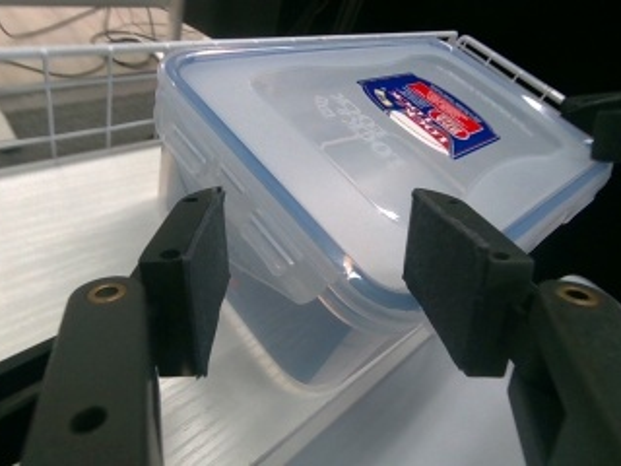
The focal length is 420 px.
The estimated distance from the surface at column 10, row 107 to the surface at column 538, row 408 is 67 inches.
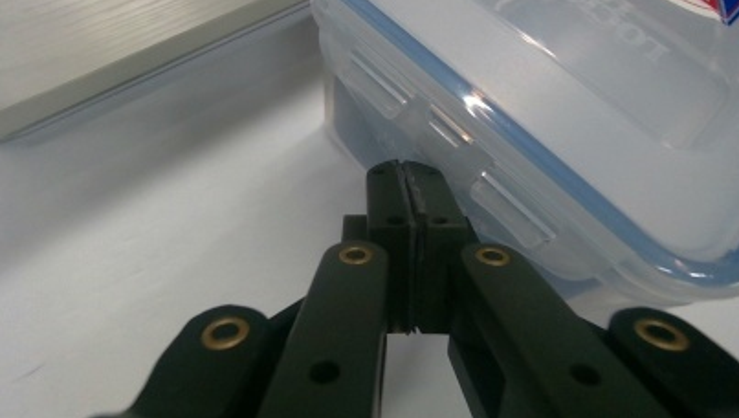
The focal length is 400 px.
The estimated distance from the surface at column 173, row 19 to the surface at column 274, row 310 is 5 inches.
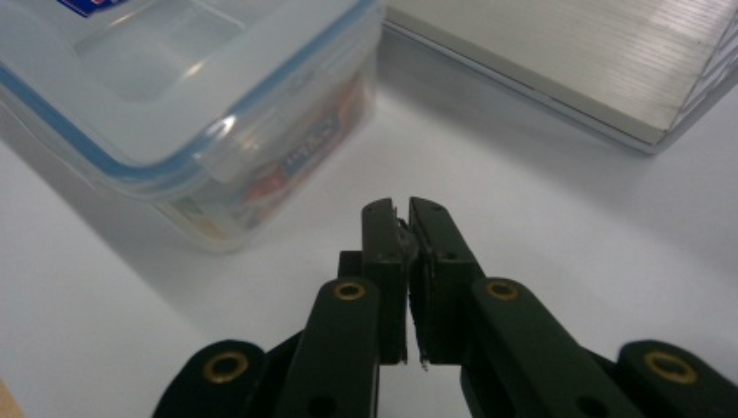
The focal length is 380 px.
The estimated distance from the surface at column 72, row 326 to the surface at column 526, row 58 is 10 inches.
